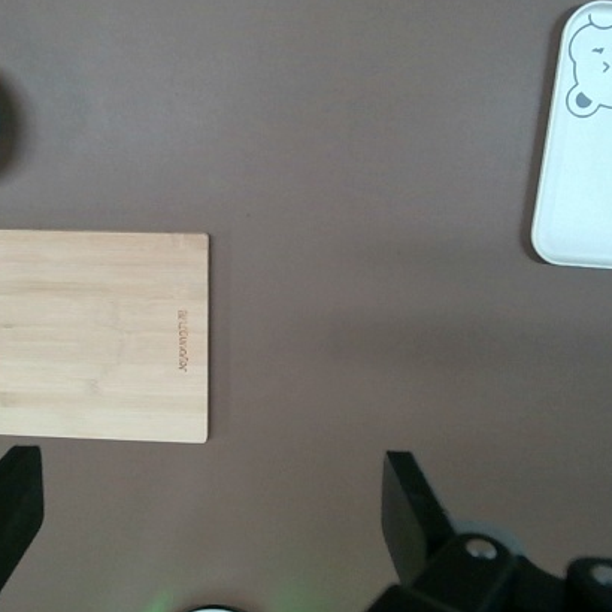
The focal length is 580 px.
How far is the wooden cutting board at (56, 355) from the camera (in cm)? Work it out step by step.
True size ≈ 23.6 cm
Edges: (55, 437), (59, 232)
Size in the image = √((59 - 55)² + (437 - 232)²) = 205 px
Depth = focal length · true size / size in the image = 580 · 23.6 / 205 = 66.8 cm
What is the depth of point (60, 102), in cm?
61.0
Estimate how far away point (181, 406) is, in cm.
65.0
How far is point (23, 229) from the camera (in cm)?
63.4
